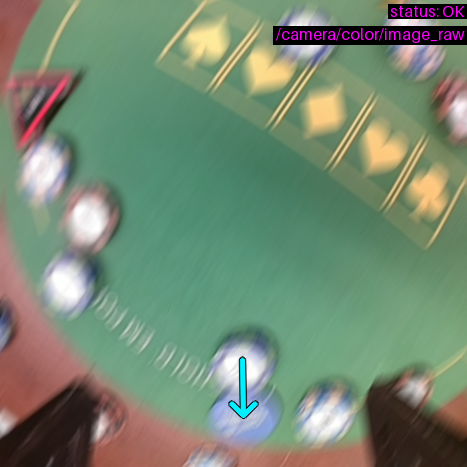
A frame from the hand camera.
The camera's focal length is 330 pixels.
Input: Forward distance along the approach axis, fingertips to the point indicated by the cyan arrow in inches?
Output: around 3.0 inches
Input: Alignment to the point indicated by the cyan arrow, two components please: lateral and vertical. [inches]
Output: 0.4 inches to the right; 4.6 inches down
